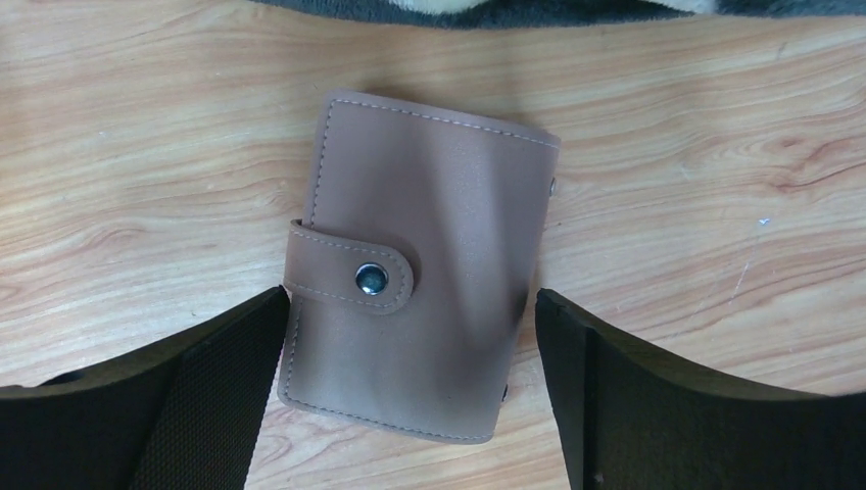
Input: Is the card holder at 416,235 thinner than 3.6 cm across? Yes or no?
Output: no
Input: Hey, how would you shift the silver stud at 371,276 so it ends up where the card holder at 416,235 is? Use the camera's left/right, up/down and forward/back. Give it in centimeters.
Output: right by 1.3 cm / up by 1.2 cm / forward by 0.1 cm
